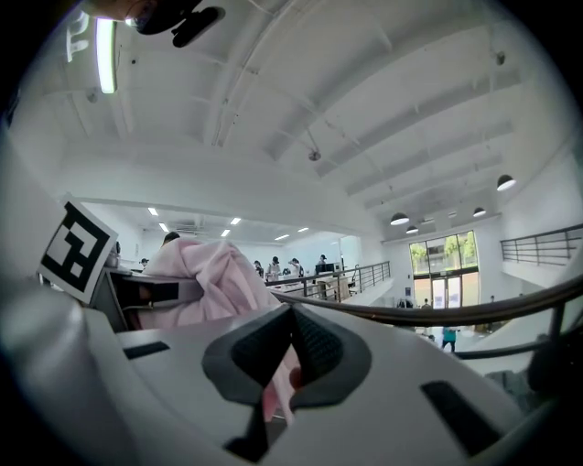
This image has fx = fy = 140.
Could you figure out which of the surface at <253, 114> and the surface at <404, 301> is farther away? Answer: Probably the surface at <404, 301>.
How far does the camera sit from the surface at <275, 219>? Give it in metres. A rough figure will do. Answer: I'd say 2.7 m.
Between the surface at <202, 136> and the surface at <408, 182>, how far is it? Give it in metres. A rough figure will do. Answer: 5.7 m
